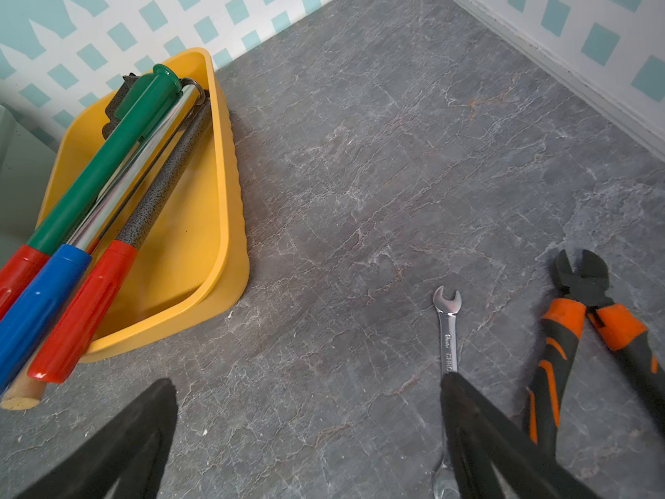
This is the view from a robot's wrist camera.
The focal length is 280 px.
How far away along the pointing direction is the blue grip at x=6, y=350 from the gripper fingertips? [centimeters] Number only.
8.7
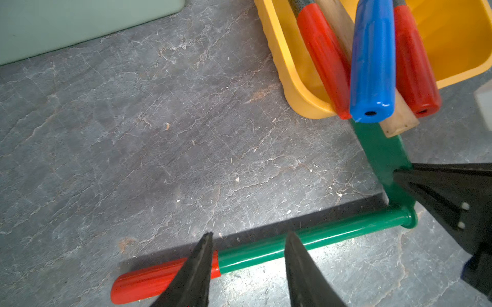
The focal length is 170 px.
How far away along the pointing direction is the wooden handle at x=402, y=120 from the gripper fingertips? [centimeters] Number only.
7.3
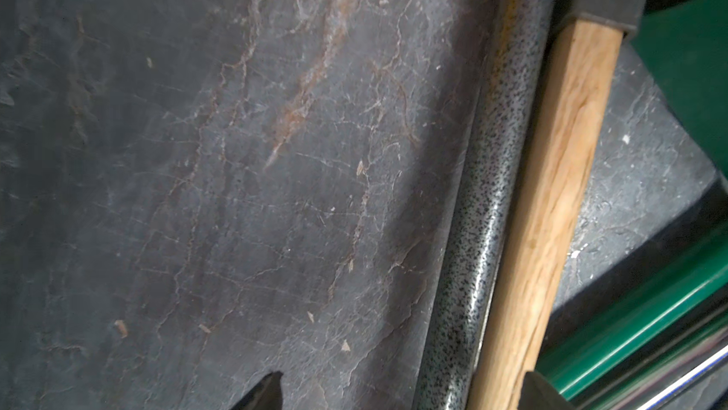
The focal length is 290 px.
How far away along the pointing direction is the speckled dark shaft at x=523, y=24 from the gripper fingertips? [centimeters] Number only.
7.9
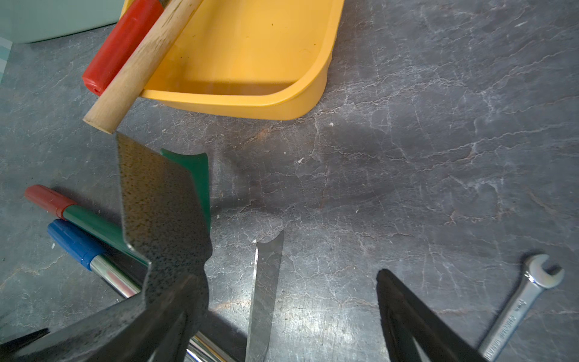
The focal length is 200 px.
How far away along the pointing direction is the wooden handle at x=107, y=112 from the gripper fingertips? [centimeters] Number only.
12.1
